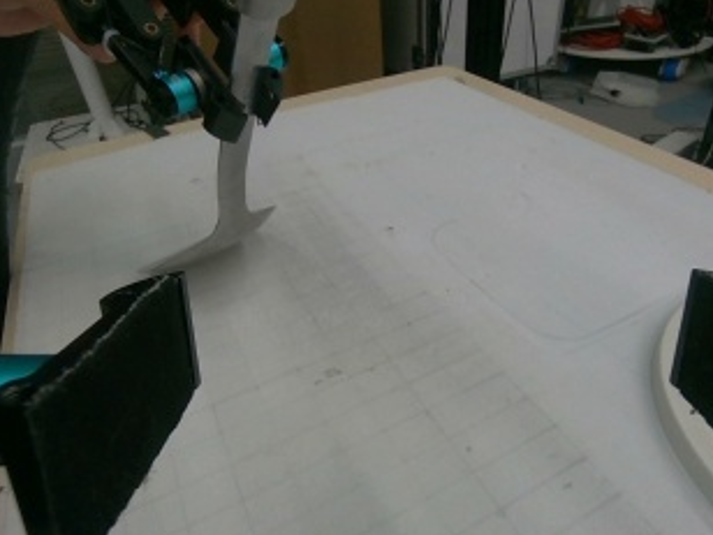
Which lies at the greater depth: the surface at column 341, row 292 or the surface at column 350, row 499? the surface at column 341, row 292
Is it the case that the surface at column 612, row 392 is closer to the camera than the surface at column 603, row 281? yes
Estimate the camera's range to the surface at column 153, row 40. about 197 millimeters
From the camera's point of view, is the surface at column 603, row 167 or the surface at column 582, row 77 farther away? the surface at column 582, row 77
